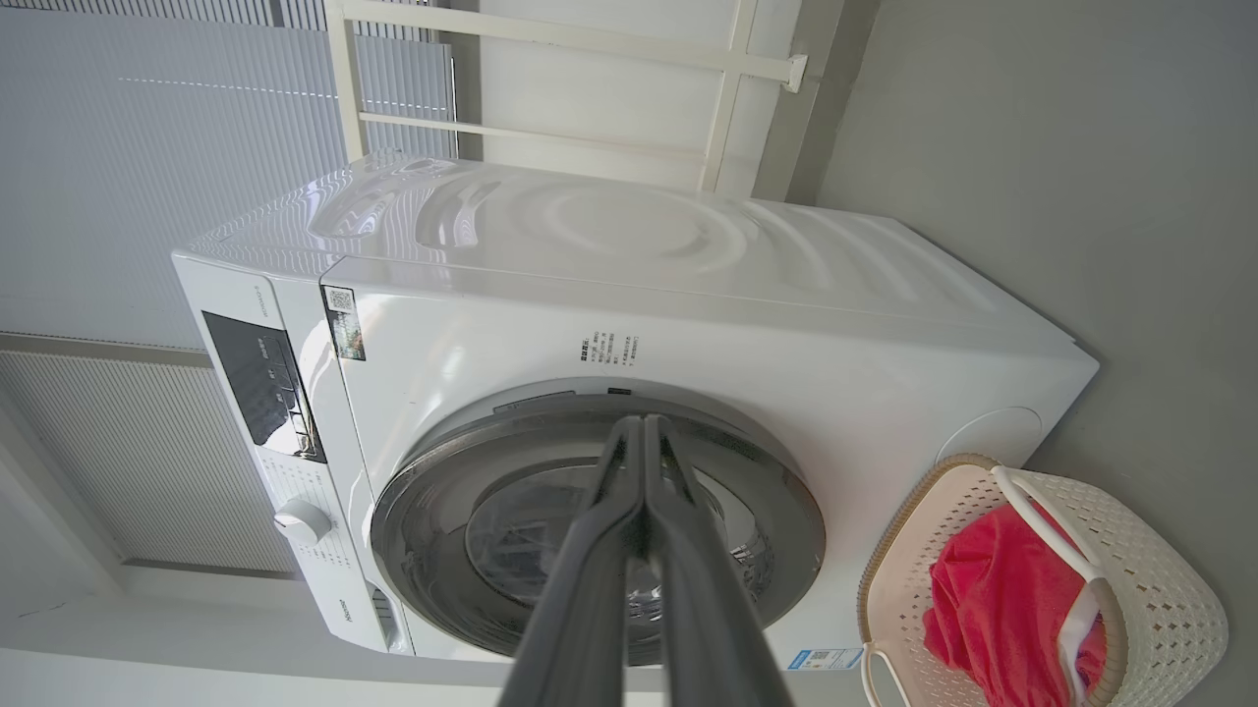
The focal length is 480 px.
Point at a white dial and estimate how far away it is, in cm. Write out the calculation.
Location: (303, 523)
Opposite edges: (284, 504), (318, 539)
Span in the image = sqrt((318 - 284)**2 + (539 - 504)**2) = 49 px
Actual span ~ 5.3 cm
Distance from the camera = focal length * actual span / span in the image = 480 * 5.3 / 49 = 51.9 cm
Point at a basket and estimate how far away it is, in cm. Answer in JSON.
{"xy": [1142, 605], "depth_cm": 31.0}
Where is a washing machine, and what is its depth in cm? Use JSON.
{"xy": [456, 307], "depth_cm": 40.2}
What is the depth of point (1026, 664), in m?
0.397
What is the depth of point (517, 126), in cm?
106.9
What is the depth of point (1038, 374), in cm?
42.0
